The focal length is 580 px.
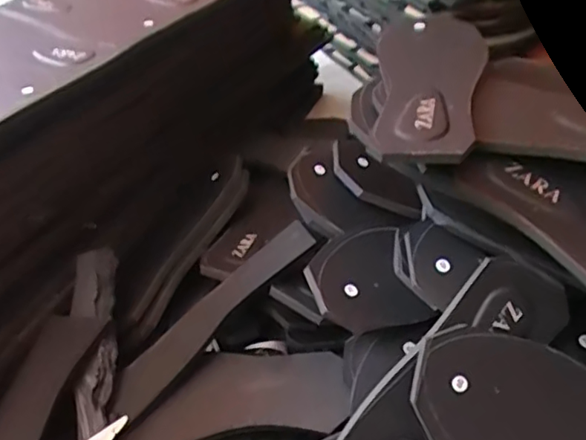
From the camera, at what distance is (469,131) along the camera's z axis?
444 millimetres

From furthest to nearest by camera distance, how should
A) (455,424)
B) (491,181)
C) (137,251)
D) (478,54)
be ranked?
(137,251) > (478,54) > (491,181) > (455,424)

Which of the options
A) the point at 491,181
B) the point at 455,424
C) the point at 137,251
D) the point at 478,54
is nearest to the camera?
the point at 455,424

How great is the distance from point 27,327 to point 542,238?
0.487 metres

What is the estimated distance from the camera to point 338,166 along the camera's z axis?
1.962 ft

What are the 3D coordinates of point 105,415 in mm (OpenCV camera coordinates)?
(-178, 185, 544)

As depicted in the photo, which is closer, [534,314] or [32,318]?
[534,314]

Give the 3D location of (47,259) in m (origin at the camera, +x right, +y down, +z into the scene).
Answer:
(-0.261, 0.041, 0.612)

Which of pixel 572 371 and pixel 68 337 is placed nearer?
pixel 572 371

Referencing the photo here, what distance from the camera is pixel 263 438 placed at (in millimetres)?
542

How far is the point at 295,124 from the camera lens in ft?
3.302

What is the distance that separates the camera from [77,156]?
0.612m

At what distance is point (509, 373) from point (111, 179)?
1.522 ft

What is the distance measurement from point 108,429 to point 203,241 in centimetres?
22.6

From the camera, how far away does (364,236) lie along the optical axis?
533mm

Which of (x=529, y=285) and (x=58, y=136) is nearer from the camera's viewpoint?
(x=529, y=285)

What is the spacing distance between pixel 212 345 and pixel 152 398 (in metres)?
0.084

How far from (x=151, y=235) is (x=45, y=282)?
0.145 meters

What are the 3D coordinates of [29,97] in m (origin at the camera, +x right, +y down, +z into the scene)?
(-0.243, -0.112, 0.533)

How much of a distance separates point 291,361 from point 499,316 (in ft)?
0.638

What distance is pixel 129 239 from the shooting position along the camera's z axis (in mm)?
694

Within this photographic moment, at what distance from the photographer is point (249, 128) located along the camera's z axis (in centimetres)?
91.2

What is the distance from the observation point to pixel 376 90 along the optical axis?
527 millimetres
